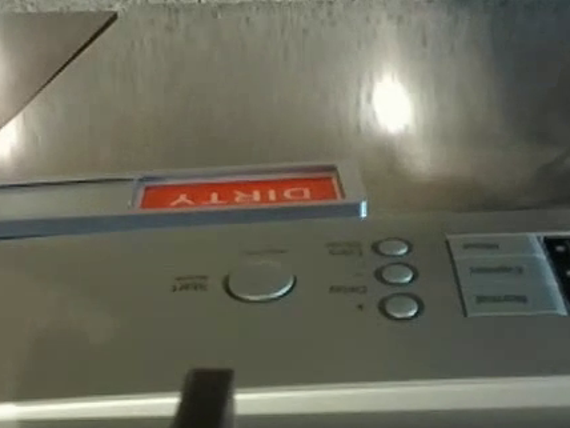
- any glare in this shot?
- Yes, there's a bright reflection on the metal surface near the top.
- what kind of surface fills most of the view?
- Mostly the smooth, silvery metallic front of an appliance.
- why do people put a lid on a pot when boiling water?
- It traps heat so the water boils faster.
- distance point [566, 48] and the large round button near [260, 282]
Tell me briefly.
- I get 47.8 cm.
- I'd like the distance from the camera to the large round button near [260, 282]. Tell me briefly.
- The depth is 29.3 cm.
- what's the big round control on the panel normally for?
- It's normally pressed to start the appliance.
